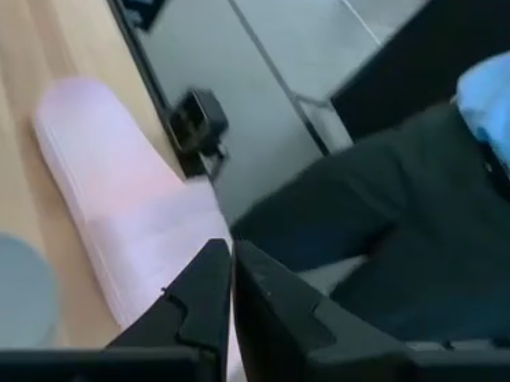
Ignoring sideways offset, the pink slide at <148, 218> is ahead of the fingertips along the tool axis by 7.4 inches.
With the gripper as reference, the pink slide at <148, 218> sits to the left.
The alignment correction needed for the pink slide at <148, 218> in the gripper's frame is 1.6 inches left and 3.0 inches down.
